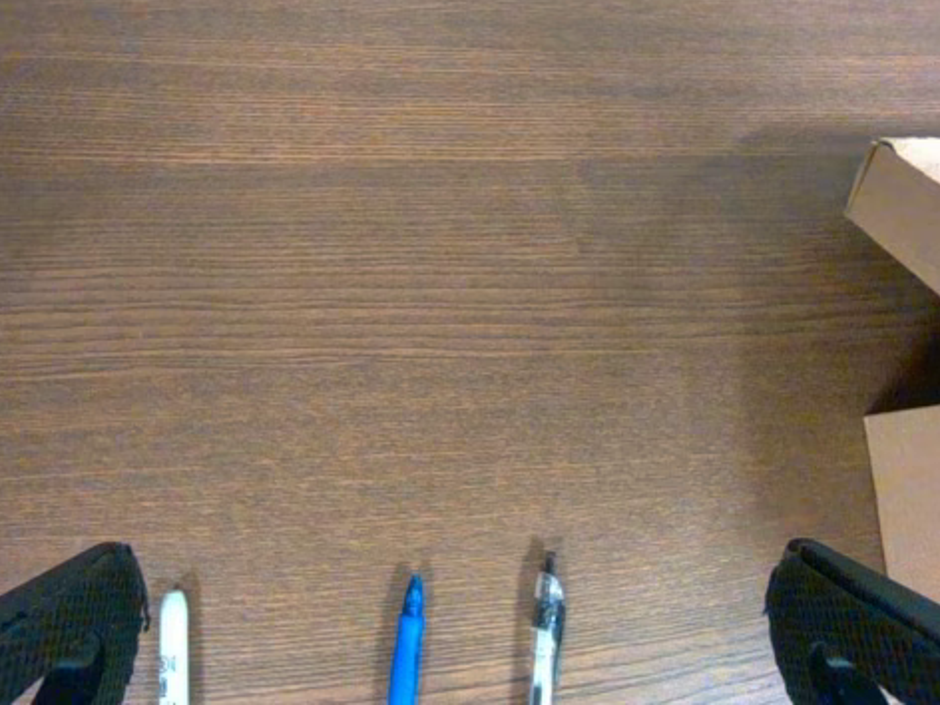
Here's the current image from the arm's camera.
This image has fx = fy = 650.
Operator question: is the pen at (407, 662) on the right of the gripper?
a: No
b: Yes
a
For the hand to aim right at the pen at (407, 662), up or down according to its camera?
a: down
b: up
a
By how much should the gripper move forward to bring its tips level with the pen at (407, 662)?
a: 118 mm
b: 334 mm
c: 236 mm
d: 167 mm
a
